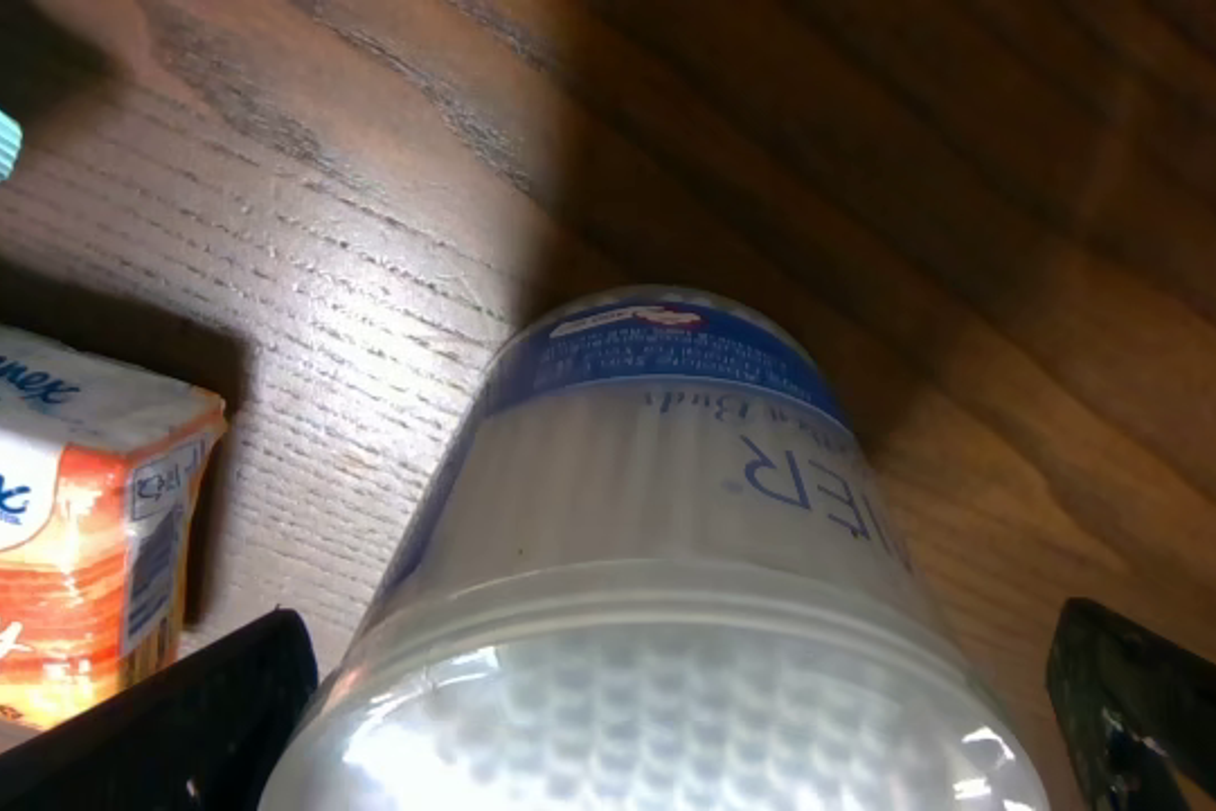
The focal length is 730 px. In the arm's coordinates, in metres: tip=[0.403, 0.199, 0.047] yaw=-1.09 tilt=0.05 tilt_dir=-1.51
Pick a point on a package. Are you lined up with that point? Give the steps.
Package: pixel (84, 435)
Spot straight below the gripper: (654, 451)
Offset right in the image ≈ -0.091 m
Offset up in the image ≈ 0.017 m
Image right, in the arm's axes = (cos(yaw), sin(yaw)) = (cos(-1.09), sin(-1.09)) = (0.462, -0.887)
Image up, in the arm's axes = (-sin(yaw), cos(yaw)) = (0.887, 0.462)
Move = offset right × image right + offset up × image up = -0.091 × (0.462, -0.887) + 0.017 × (0.887, 0.462) = (-0.027, 0.089) m
Target = tip + move = (0.403, 0.199) + (-0.027, 0.089) = (0.376, 0.288) m
Length of the move = √((-0.027)² + 0.089²) = 0.093 m
Lined up (within 0.02 m)? 0.093 ≥ 0.02, so no
